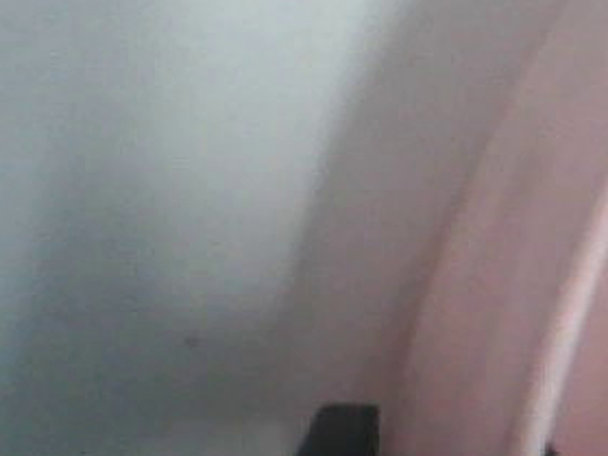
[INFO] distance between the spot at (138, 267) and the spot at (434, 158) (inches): 1.8
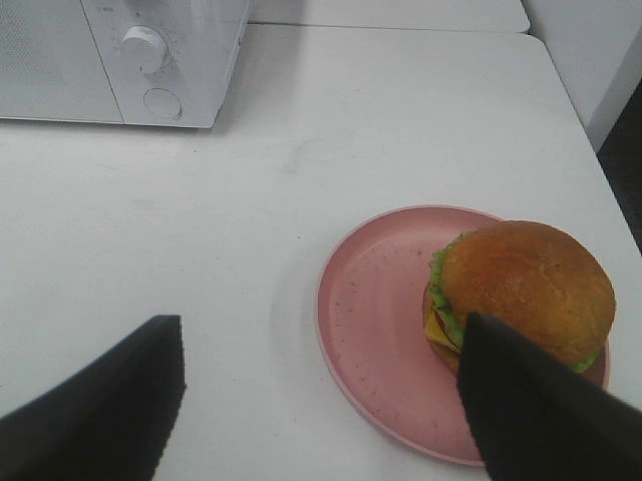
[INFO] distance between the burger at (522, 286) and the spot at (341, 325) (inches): 5.6
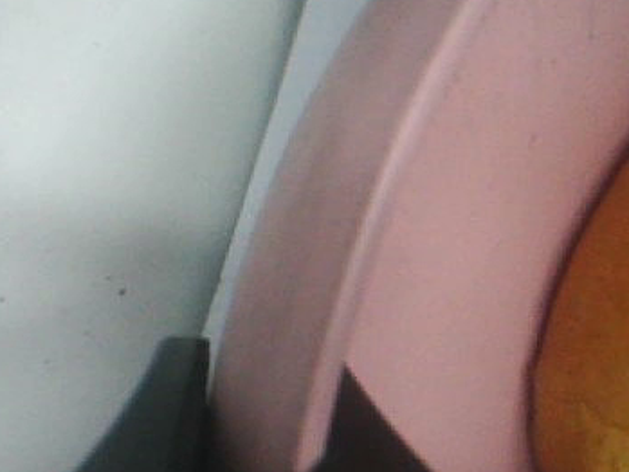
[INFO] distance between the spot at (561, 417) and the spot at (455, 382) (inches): 0.8
